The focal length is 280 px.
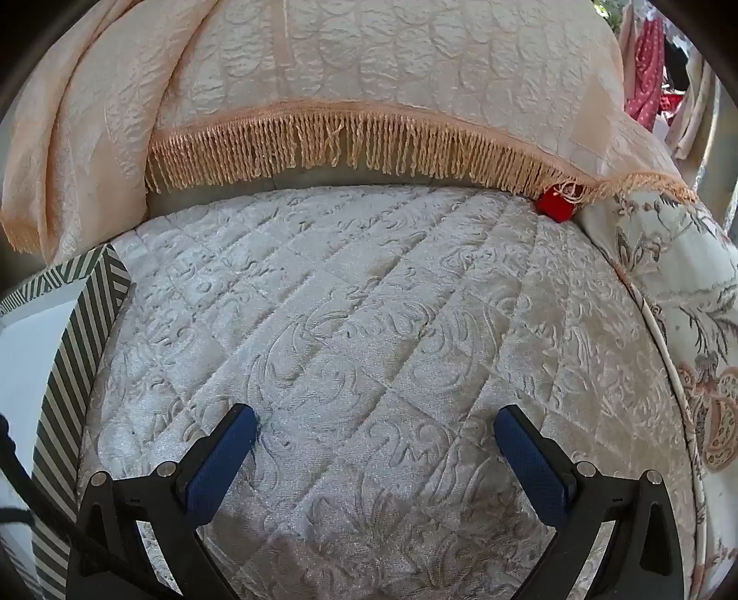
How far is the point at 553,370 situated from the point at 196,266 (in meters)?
0.220

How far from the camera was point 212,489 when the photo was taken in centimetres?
6.7

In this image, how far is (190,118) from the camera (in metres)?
0.124

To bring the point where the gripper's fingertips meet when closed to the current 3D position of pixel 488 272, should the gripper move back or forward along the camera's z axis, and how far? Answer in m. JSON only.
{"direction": "forward", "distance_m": 0.030}

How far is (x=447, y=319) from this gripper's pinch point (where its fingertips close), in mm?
55

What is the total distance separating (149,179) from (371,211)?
0.183 metres

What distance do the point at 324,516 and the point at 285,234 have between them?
0.165 m

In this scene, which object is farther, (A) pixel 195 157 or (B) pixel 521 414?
(A) pixel 195 157

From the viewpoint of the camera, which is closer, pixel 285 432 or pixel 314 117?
pixel 285 432

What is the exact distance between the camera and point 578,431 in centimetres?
10.0

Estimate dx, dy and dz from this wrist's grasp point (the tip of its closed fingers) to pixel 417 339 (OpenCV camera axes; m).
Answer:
(0.020, -0.031, 0.001)

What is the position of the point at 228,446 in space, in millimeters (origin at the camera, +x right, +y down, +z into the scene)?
(-48, 40, 81)

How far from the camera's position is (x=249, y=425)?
9.8 centimetres

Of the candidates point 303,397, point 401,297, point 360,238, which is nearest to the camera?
point 303,397

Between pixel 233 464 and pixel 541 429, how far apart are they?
12.3 centimetres

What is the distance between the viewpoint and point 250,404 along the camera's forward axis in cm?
11.0

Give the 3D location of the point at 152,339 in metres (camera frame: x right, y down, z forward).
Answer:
(-0.127, 0.007, 0.130)

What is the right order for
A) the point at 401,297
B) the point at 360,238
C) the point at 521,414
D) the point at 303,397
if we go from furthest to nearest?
the point at 360,238 > the point at 401,297 > the point at 303,397 > the point at 521,414

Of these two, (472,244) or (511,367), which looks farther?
(472,244)

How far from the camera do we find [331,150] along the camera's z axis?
0.561 feet

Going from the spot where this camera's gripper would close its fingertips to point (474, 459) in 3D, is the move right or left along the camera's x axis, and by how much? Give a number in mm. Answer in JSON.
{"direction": "right", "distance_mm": 39}

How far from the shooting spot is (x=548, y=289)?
0.155 m

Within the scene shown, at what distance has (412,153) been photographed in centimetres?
18.1

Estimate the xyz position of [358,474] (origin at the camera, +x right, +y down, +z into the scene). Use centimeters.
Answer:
(-0.5, 5.4, 9.4)

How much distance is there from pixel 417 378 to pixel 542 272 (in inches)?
4.77

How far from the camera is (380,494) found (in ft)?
0.295

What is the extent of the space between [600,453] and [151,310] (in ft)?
0.860
